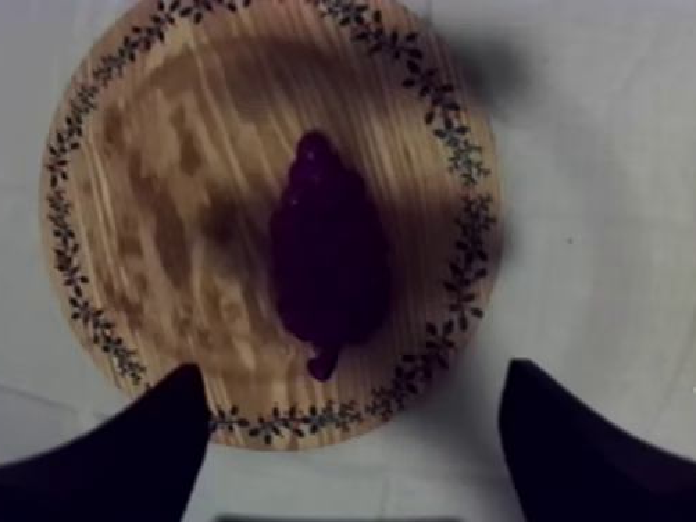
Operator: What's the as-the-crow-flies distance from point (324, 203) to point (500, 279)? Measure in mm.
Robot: about 112 mm
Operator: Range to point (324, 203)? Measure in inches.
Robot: about 10.6 in
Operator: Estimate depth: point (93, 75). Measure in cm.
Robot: about 31.6 cm
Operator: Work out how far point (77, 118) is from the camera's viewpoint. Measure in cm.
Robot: about 32.4 cm
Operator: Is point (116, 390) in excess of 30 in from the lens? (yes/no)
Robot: no
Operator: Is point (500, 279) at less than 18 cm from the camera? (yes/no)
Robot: no
